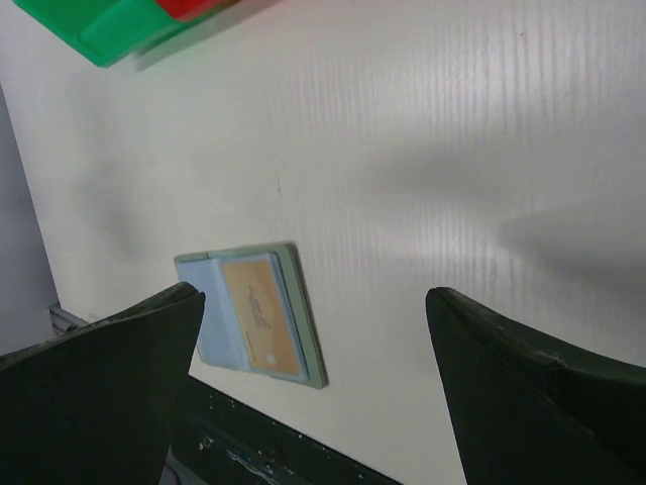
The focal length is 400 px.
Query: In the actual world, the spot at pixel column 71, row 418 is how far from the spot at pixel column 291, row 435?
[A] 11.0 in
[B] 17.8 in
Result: [A] 11.0 in
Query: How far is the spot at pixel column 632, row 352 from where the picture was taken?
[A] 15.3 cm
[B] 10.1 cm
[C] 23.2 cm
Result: [A] 15.3 cm
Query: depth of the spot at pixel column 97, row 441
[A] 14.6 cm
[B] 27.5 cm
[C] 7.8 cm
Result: [C] 7.8 cm
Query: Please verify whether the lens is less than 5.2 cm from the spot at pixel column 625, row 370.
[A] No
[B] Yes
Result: [A] No
